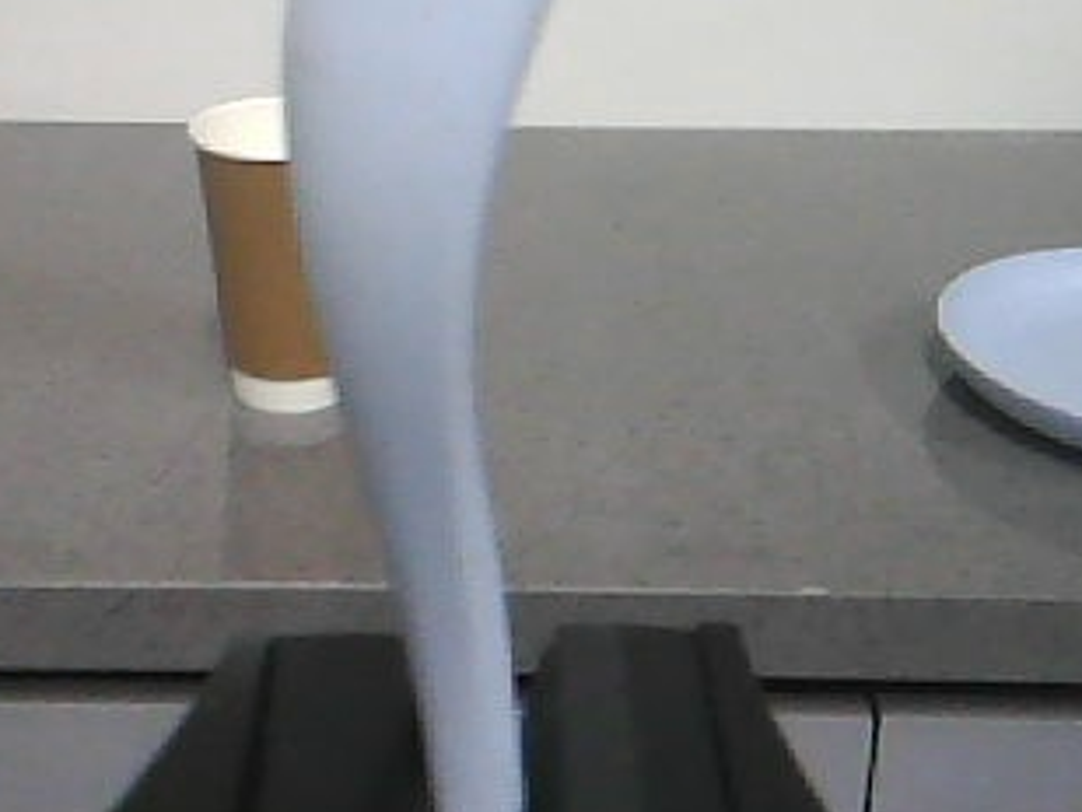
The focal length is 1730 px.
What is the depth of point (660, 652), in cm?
11.2
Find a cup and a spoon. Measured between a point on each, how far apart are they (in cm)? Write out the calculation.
Cup: at (257, 246), depth ≈ 76.5 cm
Spoon: at (425, 246), depth ≈ 9.6 cm
Offset in the image plane ≈ 9.8 cm
Depth offset = 76.5 − 9.6 = 66.9 cm
Total distance = √(offset in the image plane² + depth offset²) = √(9.8² + 66.9²) = 67.6 cm
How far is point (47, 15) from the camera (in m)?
1.199
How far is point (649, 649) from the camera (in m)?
0.112
